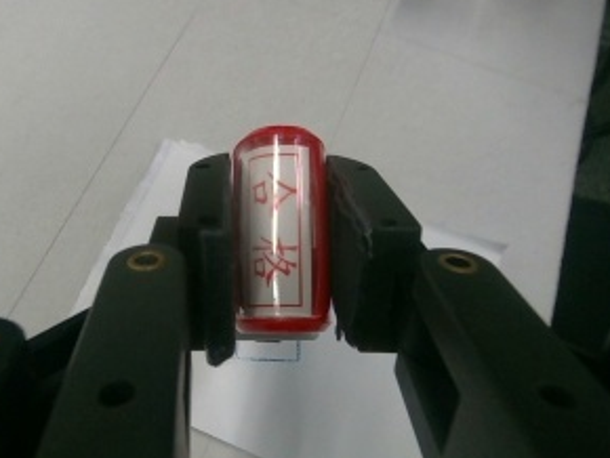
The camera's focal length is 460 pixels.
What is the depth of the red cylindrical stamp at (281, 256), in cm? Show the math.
Real span ≈ 4.8 cm
Edge pixels: (277, 126), (284, 336)
Span in the image = √((284 − 277)² + (336 − 126)²) = 210 px
Depth = focal length × real span ÷ span in the image = 460 × 4.8 ÷ 210 = 10.5 cm
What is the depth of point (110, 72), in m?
0.222
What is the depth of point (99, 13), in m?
0.236
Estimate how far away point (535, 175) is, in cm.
20.6
